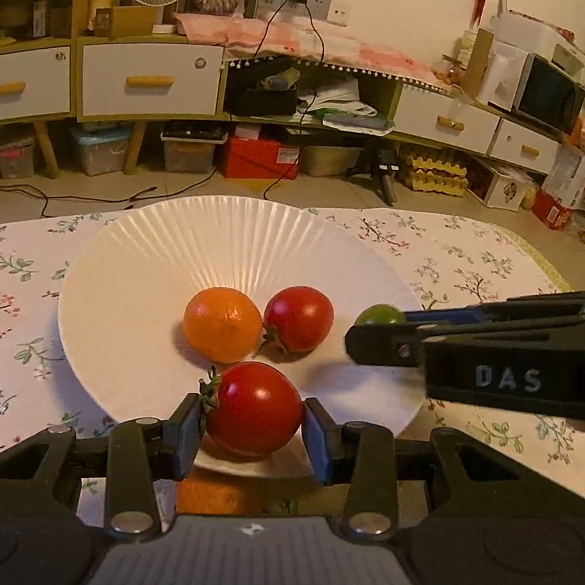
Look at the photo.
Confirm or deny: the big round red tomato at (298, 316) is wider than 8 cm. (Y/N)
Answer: N.
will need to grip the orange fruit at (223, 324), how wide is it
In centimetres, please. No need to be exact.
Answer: 4 cm, roughly.
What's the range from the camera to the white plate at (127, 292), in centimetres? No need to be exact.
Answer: 23 cm from the camera.
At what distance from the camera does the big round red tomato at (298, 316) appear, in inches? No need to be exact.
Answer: It's 9 in away.
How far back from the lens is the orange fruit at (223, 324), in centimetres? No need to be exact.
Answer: The camera is 21 cm from the orange fruit at (223, 324).
